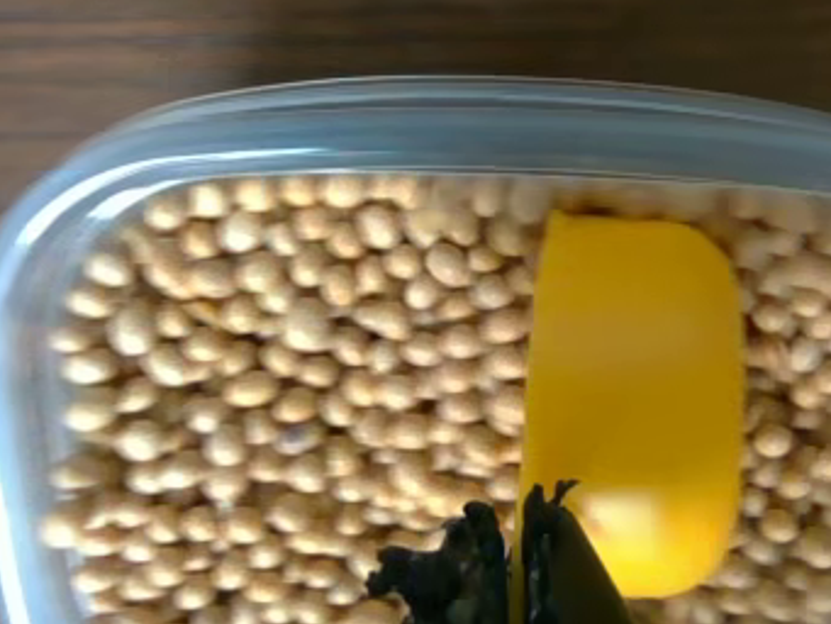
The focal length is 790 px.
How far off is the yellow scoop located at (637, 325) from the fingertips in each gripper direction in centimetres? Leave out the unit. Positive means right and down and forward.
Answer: (+2, -2, +3)
